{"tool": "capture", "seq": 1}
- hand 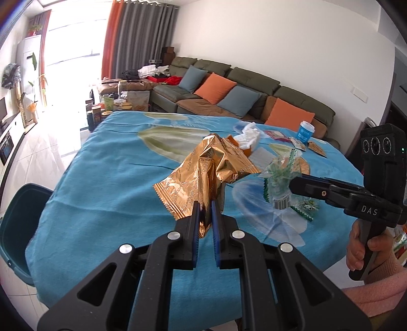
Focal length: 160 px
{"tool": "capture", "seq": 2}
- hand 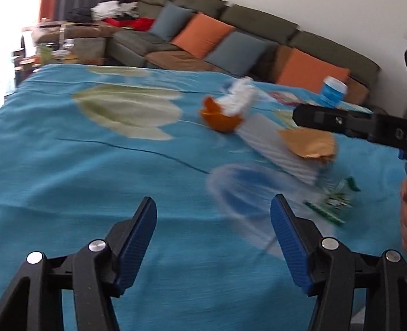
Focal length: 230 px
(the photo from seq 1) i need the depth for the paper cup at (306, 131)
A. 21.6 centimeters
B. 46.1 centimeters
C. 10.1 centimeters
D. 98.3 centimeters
B
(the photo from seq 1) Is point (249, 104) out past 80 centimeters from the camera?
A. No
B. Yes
B
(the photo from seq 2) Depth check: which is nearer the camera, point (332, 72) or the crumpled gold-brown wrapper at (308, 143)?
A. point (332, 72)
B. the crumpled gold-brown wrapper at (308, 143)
B
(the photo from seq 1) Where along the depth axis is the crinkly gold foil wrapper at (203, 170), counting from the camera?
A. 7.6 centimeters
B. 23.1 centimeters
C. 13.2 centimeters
C
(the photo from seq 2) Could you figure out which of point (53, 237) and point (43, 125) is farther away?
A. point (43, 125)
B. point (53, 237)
A
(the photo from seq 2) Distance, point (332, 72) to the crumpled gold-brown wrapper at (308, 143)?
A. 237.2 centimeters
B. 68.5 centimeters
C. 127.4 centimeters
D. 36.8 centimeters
C
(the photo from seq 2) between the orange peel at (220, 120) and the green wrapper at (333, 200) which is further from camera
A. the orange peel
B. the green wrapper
A
